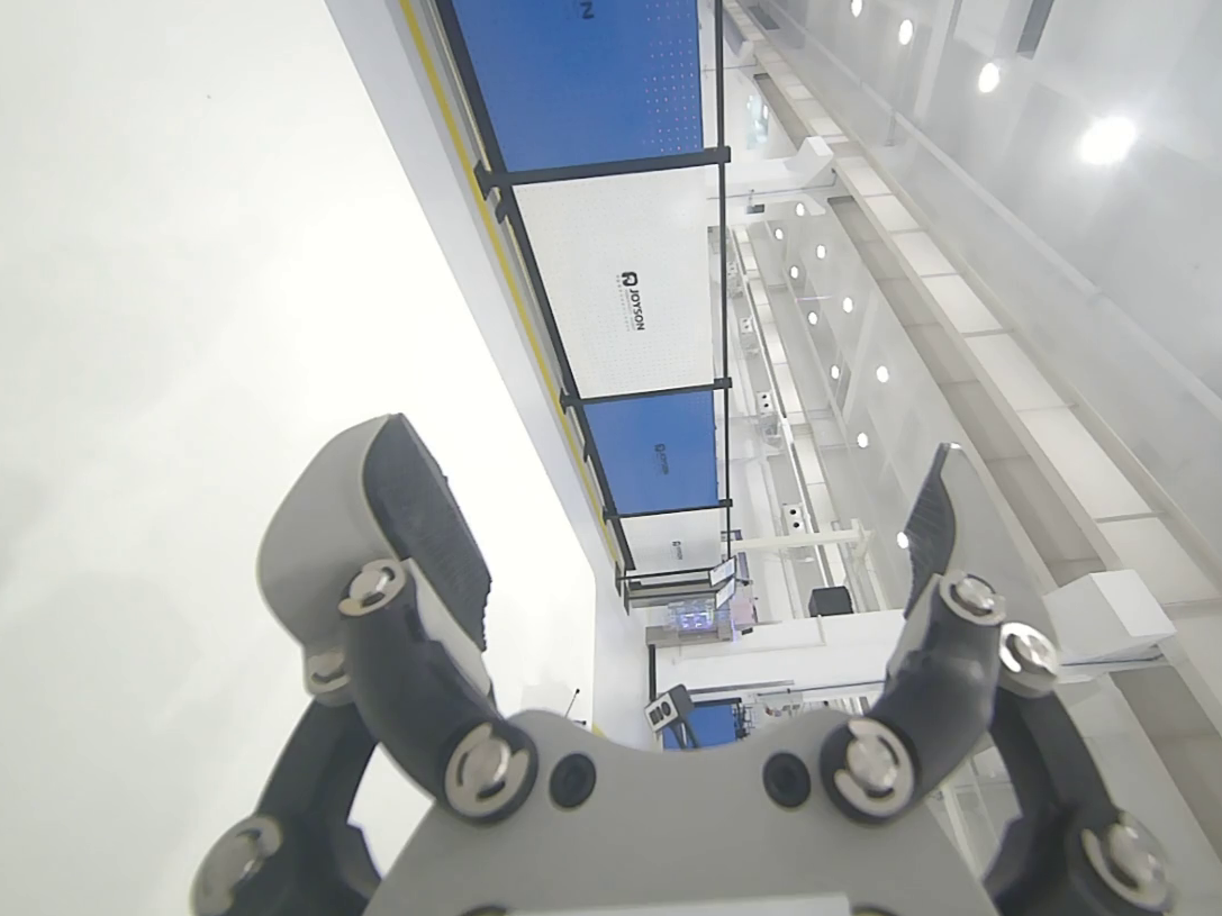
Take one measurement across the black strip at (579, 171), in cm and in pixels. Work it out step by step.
Actual size ≈ 106.1 cm
Edges: (491, 181), (730, 154)
Size in the image = √((730 − 491)² + (181 − 154)²) = 241 px
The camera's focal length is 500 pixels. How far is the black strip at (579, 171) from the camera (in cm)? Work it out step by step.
Depth = focal length × actual size / size in the image = 500 × 106.1 / 241 = 220.1 cm
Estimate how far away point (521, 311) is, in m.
2.582
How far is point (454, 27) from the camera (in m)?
1.830
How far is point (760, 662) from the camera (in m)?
4.044
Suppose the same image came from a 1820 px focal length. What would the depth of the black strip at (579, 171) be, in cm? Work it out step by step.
Depth = focal length × actual size / size in the image = 1820 × 106.1 / 241 = 801.3 cm
